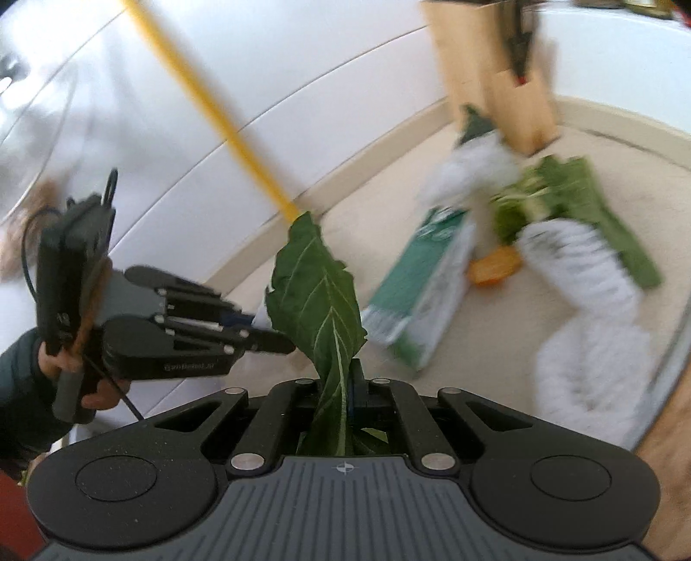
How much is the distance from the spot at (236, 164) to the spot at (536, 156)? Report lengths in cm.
Roughly 38.2cm
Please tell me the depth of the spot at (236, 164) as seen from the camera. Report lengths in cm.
Roughly 38.8cm
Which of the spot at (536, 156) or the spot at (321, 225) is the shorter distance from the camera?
The spot at (536, 156)
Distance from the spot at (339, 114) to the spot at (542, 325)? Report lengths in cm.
Roughly 37.5cm
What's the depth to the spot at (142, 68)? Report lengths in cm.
Roughly 26.5cm
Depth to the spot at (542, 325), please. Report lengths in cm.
Roughly 20.3cm
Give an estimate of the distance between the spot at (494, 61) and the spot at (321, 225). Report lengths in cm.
Roughly 31.2cm
